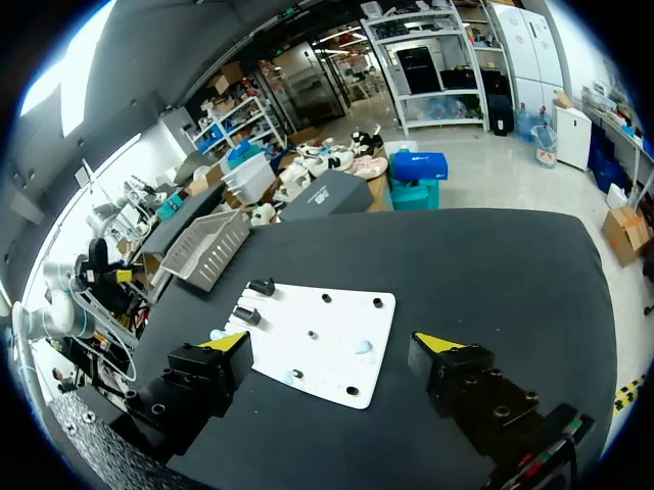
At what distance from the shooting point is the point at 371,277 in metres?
0.328

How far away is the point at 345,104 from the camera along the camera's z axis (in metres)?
4.193

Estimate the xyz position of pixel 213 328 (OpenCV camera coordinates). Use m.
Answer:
(-0.253, 0.154, 0.394)

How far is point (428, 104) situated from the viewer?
2.154 metres

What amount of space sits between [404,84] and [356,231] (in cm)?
283.1

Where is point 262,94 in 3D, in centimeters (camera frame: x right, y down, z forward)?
(-108.4, -253.5, 254.2)

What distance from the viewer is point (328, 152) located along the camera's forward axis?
0.944 metres

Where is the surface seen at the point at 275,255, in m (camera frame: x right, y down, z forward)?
(-0.125, -0.001, 0.468)

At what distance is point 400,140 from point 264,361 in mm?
2969

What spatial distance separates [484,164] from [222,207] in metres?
2.337

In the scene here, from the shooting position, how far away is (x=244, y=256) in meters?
0.525

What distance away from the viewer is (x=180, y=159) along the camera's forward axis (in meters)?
3.694

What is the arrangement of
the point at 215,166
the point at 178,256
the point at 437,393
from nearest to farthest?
the point at 437,393
the point at 178,256
the point at 215,166

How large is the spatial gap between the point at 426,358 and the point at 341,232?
36.4cm

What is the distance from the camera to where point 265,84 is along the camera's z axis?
2.391 metres

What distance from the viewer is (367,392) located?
0.691 ft

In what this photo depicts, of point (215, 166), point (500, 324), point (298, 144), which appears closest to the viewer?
point (500, 324)

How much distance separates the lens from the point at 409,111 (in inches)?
93.59

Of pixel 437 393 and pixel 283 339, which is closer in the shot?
pixel 437 393

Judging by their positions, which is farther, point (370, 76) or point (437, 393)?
point (370, 76)

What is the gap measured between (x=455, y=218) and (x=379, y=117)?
4162 millimetres

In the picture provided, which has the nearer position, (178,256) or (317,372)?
(317,372)

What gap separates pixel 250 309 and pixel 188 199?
1974 mm
